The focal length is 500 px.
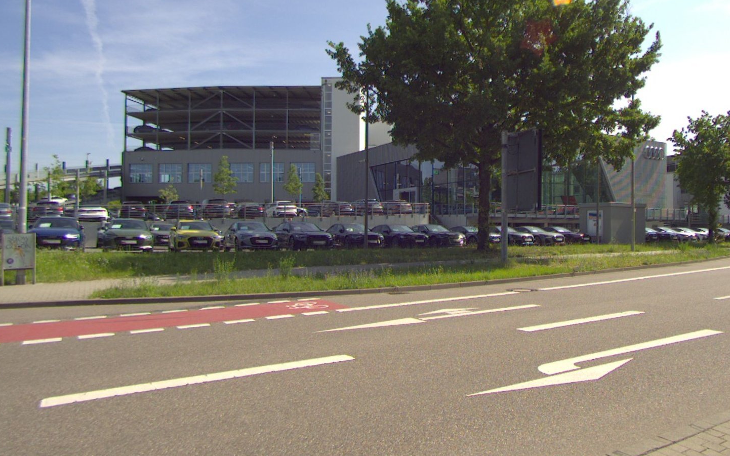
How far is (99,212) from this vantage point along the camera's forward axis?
3323 cm

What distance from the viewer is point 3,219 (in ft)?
89.9

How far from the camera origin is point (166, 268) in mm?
15419

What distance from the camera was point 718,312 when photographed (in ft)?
26.7

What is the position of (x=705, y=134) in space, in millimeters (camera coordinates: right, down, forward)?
(23776, -6285, 33565)

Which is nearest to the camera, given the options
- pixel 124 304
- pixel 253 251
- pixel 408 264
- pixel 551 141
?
pixel 124 304

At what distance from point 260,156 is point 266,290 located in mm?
70954

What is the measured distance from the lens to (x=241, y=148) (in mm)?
80433

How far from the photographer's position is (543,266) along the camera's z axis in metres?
15.7

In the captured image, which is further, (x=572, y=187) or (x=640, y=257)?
(x=572, y=187)

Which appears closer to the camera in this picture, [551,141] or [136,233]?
[136,233]

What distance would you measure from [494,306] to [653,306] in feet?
9.36

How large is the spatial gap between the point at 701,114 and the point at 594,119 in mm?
17810

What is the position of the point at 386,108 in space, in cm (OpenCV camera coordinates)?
(82, -429, 1843)

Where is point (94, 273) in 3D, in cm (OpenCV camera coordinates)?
(-742, 119, 1414)

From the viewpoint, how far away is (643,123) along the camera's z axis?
21.7 m

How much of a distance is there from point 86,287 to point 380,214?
31289mm

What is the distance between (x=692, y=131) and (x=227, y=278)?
117ft

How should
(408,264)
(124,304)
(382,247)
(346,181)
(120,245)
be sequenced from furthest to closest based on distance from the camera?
(346,181)
(382,247)
(120,245)
(408,264)
(124,304)

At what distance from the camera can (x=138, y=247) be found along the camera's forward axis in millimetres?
18306

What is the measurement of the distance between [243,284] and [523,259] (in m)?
11.1

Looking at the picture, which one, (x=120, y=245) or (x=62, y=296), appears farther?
(x=120, y=245)

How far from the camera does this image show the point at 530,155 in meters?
16.7
